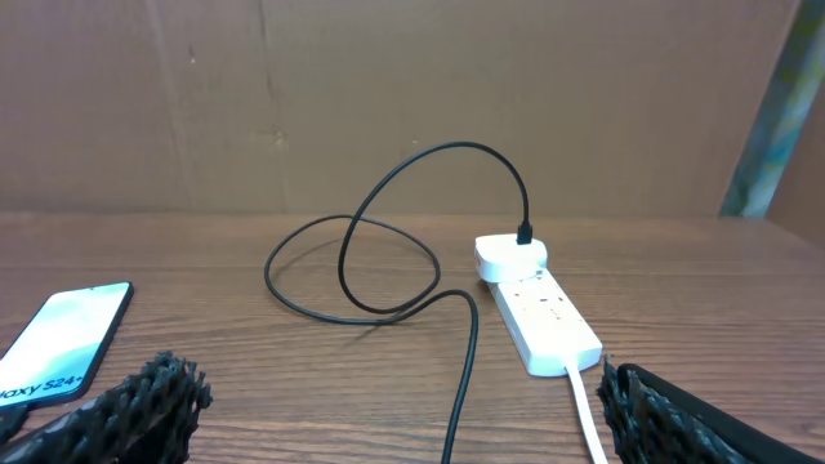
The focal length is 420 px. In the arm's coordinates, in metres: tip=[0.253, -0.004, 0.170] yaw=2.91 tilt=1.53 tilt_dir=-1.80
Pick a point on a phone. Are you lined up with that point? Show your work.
Phone: at (53, 358)
Going straight down, the gripper lands: below the image
Gap right in the image ≈ -0.293 m
Gap up in the image ≈ 0.185 m
Image right, in the arm's axes = (cos(yaw), sin(yaw)) = (cos(2.91), sin(2.91)) = (-0.973, 0.230)
Image up, in the arm's axes = (-sin(yaw), cos(yaw)) = (-0.230, -0.973)
Move = gap right × image right + gap up × image up = -0.293 × (-0.973, 0.230) + 0.185 × (-0.230, -0.973) = (0.243, -0.247) m
Target = tip + move = (0.253, -0.004) + (0.243, -0.247) = (0.496, -0.251) m
Length of the move = √(0.243² + (-0.247)²) = 0.346 m
Lined up (within 0.02 m)? 0.346 ≥ 0.02, so no
